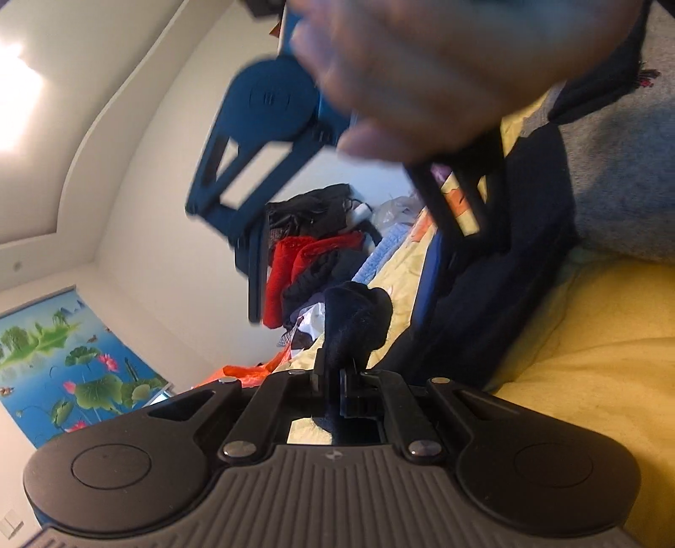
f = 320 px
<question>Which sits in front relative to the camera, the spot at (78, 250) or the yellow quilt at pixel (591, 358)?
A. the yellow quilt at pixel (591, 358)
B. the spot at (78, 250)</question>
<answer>A.</answer>
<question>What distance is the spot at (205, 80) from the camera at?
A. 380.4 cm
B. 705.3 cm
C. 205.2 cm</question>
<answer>C.</answer>
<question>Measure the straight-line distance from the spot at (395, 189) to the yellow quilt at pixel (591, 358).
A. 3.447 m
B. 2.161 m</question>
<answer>B.</answer>
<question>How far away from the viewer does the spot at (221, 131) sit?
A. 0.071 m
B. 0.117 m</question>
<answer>B.</answer>
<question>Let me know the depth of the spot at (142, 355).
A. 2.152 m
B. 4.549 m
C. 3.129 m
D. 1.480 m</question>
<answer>A.</answer>
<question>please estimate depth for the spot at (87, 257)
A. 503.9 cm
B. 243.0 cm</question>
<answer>B.</answer>
